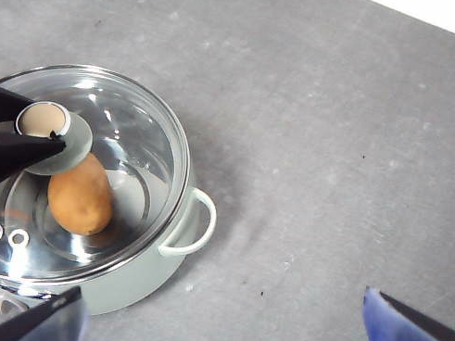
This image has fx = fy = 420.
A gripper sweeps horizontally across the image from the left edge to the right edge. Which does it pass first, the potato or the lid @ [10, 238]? the lid
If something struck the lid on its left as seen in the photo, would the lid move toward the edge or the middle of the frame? the middle
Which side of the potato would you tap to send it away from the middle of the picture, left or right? right
